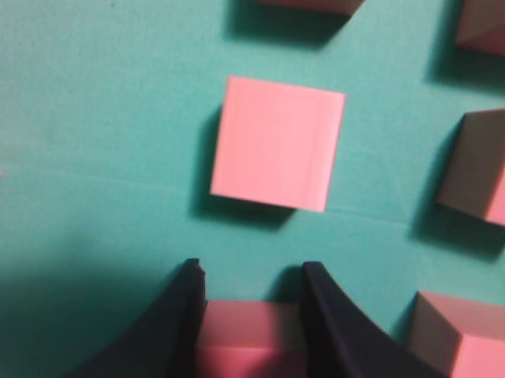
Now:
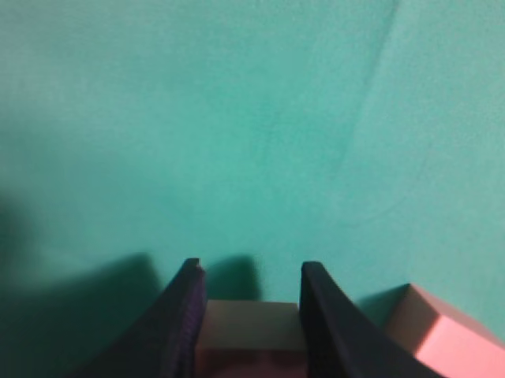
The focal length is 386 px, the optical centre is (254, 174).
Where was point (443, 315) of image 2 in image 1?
moved
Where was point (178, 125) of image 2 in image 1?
out of view
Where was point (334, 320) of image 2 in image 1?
on the gripper
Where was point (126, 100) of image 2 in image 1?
out of view
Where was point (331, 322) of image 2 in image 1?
on the gripper
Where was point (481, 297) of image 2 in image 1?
out of view
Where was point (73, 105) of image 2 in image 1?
out of view
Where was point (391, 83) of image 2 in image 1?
out of view
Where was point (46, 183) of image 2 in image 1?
out of view
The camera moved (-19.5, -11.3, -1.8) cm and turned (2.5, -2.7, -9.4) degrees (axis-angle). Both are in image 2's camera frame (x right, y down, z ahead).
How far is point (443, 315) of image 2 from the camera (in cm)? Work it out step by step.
In image 1: it moved, so can't triangulate
Depth by eye ~ 12.4 cm
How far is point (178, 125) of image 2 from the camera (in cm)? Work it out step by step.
In image 1: out of view, so can't triangulate
Depth by eye ~ 16.0 cm
